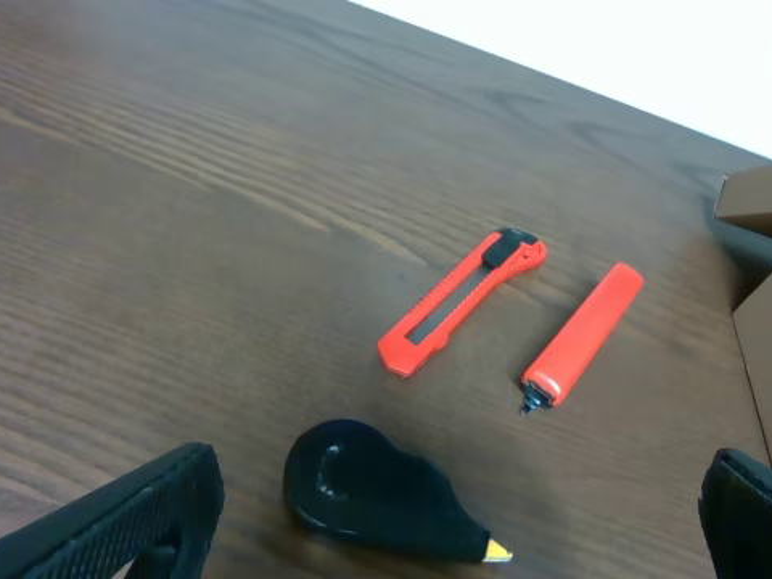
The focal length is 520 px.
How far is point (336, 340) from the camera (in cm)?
26.7
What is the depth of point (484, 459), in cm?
24.5
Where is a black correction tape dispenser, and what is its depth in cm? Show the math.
Pixel: (377, 497)
Opposite edges: (287, 460), (482, 526)
Size in the image = √((482 - 287)² + (526 - 460)²) = 206 px
Real size ≈ 8.2 cm
Distance from the camera = focal length × real size / size in the image = 520 × 8.2 / 206 = 20.7 cm
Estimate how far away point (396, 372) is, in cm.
26.0
